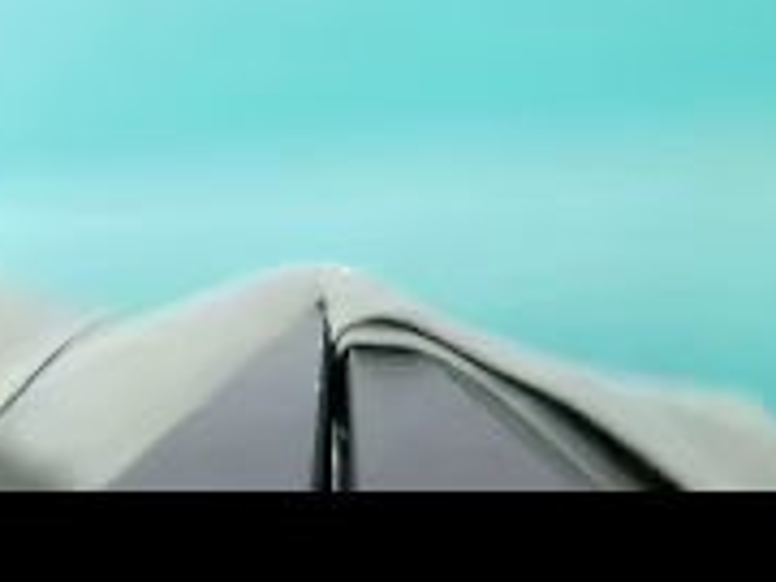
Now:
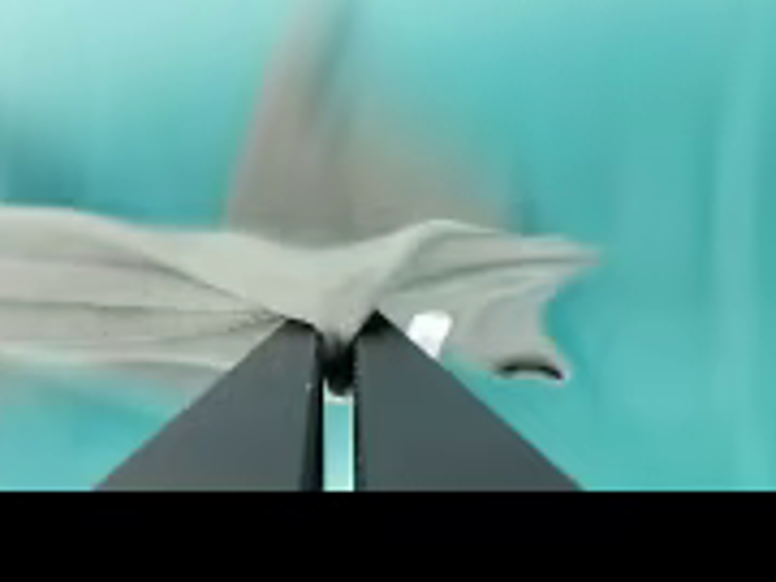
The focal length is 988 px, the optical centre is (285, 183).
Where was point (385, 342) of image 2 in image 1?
on the gripper
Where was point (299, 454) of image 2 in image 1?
on the gripper
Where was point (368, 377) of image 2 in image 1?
on the gripper
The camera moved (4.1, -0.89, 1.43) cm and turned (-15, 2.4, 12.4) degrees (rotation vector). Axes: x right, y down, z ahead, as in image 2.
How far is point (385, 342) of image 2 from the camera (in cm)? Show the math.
Match in image 1: it moves with the camera, so can't triangulate
Estimated depth ≈ 14.9 cm
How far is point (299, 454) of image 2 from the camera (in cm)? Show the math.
Match in image 1: it moves with the camera, so can't triangulate
Estimated depth ≈ 11.0 cm
